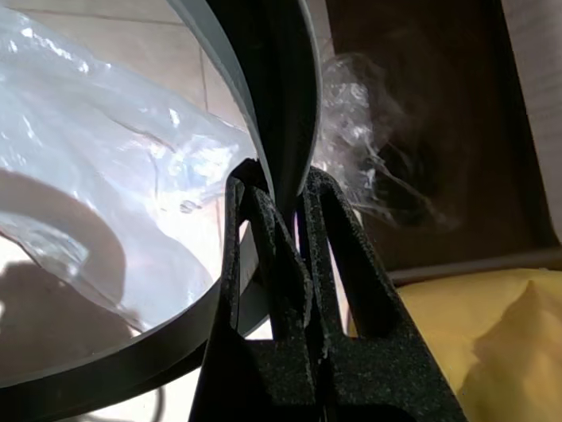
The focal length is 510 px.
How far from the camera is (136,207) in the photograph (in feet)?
1.628

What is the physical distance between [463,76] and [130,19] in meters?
0.506

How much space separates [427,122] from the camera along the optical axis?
2.411 feet

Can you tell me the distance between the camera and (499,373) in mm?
524

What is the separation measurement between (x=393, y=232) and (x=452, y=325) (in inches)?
8.42

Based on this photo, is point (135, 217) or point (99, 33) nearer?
point (135, 217)

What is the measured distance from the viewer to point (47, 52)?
43.9 cm

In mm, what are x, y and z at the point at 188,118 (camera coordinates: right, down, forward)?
(-105, -104, 561)

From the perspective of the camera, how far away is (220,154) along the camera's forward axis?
0.579 metres

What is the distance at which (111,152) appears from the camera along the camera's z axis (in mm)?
519

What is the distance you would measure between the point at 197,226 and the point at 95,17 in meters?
0.301

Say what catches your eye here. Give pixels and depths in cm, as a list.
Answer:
- full trash bag (17, 134): 37.9 cm

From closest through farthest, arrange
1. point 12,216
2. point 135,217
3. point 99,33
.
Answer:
1. point 12,216
2. point 135,217
3. point 99,33

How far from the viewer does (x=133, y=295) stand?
1.519 feet

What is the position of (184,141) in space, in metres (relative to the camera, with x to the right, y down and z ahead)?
(-0.108, -0.077, 0.557)

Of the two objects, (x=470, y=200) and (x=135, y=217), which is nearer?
(x=135, y=217)

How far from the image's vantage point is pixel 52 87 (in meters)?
0.447

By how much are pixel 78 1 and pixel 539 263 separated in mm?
616
